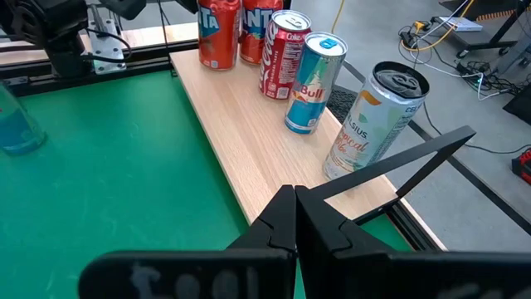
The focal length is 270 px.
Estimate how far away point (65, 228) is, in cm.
32.4
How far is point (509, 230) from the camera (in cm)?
136.7
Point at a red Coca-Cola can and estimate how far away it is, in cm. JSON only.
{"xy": [288, 27], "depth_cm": 35.8}
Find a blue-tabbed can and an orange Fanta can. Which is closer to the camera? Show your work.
Blue-tabbed can: pixel (325, 46), depth ≈ 31.8 cm
Orange Fanta can: pixel (218, 15), depth ≈ 39.3 cm
Compare the depths: 31.8 < 39.3
Closer: blue-tabbed can
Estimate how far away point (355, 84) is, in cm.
206.3
